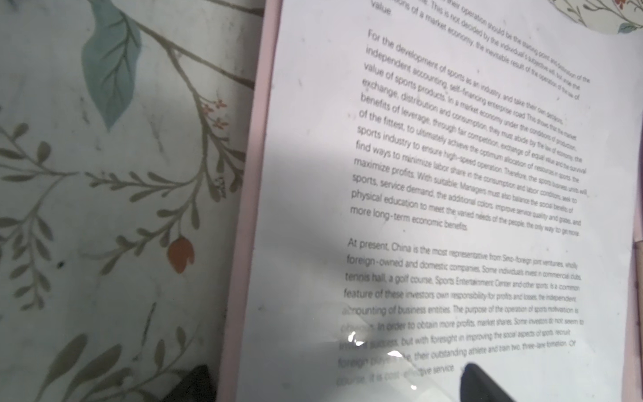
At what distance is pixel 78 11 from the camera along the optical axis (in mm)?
99

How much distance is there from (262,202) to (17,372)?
0.08m

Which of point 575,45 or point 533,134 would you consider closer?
point 533,134

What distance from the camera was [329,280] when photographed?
0.348 ft

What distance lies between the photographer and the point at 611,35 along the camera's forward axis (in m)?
0.19

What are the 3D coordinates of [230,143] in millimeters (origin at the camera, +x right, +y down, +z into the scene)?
(-32, -19, 109)

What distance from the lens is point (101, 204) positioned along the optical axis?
0.10 meters

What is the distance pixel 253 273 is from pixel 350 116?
6.2 cm

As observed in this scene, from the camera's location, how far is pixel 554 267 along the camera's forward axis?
5.87 inches

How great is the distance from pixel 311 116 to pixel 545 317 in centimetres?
14.8

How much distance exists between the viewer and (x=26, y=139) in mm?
91

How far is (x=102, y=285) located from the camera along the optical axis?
0.303ft

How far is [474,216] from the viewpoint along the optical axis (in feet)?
0.43

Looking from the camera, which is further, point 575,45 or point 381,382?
point 575,45

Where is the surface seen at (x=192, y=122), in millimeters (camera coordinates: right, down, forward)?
(-44, -25, 106)

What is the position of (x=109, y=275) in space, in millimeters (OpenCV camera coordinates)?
(-64, 21, 93)

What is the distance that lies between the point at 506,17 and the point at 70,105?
19.0cm

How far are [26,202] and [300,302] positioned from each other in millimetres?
84

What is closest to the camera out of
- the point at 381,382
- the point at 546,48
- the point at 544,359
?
the point at 381,382

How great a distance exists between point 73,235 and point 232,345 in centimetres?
5.6

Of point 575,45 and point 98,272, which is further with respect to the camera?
point 575,45

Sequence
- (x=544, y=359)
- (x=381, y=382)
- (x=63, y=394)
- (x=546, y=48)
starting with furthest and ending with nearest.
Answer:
(x=546, y=48) → (x=544, y=359) → (x=381, y=382) → (x=63, y=394)

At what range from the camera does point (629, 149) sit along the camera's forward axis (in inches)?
7.30
